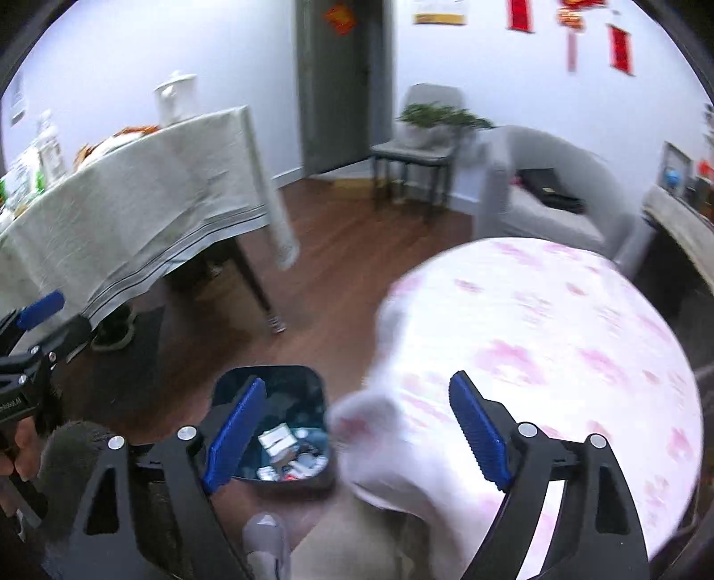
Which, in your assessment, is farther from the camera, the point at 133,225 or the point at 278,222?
the point at 278,222

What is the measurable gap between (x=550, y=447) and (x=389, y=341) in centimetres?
20.4

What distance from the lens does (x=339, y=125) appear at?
2215 millimetres

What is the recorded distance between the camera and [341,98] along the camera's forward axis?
6.711ft

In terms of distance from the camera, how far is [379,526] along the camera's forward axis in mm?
473

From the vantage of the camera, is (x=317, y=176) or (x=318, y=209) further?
(x=317, y=176)

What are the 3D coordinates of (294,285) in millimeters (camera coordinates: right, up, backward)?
(-260, 63, -1124)

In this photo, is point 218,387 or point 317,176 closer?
point 218,387

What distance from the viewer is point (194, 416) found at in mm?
678

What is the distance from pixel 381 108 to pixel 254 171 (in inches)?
109.75

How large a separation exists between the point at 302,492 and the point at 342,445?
0.407 metres

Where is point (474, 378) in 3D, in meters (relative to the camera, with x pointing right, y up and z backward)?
(0.098, -0.065, -0.207)

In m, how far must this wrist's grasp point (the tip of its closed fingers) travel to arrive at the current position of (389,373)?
0.098

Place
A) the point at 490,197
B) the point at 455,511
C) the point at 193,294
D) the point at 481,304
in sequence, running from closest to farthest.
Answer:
1. the point at 455,511
2. the point at 481,304
3. the point at 490,197
4. the point at 193,294

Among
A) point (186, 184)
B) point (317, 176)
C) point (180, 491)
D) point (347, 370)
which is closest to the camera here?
point (180, 491)

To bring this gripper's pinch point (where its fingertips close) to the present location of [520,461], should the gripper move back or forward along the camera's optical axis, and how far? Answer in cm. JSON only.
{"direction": "back", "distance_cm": 7.2}

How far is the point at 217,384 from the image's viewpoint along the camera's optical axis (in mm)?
465

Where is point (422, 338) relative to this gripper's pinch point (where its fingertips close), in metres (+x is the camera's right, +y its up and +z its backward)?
(0.059, 0.003, -0.111)

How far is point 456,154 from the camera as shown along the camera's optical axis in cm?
136.3

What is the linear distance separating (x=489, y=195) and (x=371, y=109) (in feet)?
7.363

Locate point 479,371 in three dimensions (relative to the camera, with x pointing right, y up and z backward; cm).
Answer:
(10.5, -6.0, -21.2)

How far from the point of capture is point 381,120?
8.630 ft

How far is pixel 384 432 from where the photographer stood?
20.3 centimetres

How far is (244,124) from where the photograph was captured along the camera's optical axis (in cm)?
45.2

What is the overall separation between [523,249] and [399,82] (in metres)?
1.637

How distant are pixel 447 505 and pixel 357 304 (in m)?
0.907

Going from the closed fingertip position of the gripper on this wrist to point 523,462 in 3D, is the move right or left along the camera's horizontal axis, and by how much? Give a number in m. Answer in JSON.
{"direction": "right", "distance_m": 0.044}
